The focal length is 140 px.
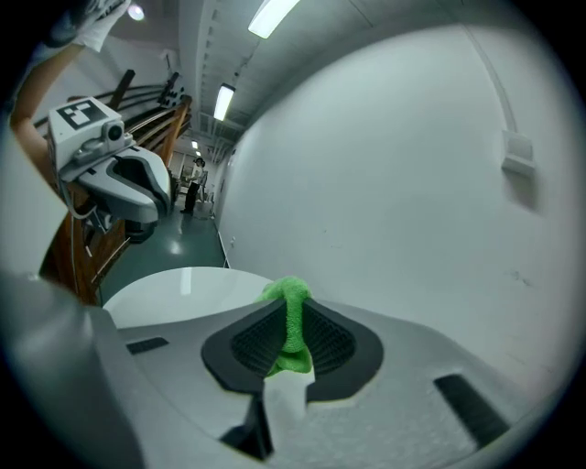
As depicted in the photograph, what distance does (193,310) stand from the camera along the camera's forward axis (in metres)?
0.24

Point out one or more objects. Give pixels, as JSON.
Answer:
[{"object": "cloth", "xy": [288, 325]}]

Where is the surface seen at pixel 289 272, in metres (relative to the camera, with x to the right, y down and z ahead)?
(-0.025, 0.197, 0.639)

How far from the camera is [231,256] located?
1491mm

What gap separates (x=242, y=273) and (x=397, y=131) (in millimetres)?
706

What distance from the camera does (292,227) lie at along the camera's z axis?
2.230ft

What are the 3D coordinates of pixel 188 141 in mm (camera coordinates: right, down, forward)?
(-3212, -2700, 3071)

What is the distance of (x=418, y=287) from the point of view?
0.25 m

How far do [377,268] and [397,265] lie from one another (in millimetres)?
57

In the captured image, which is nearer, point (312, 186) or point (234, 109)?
point (312, 186)

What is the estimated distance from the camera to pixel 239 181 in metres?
1.75

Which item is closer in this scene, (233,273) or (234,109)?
(233,273)

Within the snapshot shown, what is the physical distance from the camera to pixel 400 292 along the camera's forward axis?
11.13 inches

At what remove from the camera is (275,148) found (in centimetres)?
101.9

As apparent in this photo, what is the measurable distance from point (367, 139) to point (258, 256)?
0.88 m

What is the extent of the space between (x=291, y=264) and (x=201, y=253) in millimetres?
1722

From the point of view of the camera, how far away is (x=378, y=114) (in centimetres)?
37.0

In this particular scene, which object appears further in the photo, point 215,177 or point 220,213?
point 215,177
